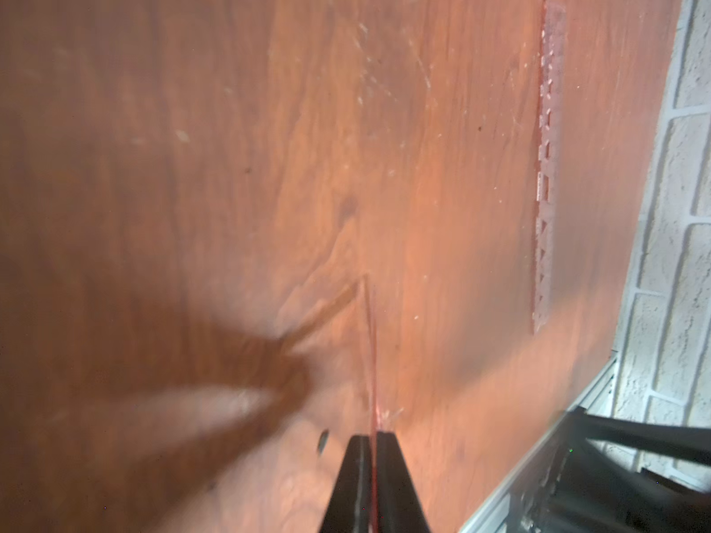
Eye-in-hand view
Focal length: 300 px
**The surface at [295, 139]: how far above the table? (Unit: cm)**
approximately 0.0 cm

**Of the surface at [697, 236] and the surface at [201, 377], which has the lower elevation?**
the surface at [201, 377]

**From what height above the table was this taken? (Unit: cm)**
approximately 9.0 cm

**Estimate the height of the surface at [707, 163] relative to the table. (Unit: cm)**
approximately 5.3 cm

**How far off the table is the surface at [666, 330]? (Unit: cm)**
approximately 4.9 cm

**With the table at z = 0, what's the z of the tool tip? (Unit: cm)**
approximately 2.7 cm

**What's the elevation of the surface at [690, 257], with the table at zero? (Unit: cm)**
approximately 5.7 cm

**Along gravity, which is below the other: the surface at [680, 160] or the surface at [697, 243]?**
the surface at [680, 160]

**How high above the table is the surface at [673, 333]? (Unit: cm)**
approximately 5.7 cm

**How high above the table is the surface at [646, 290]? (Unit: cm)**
approximately 1.7 cm

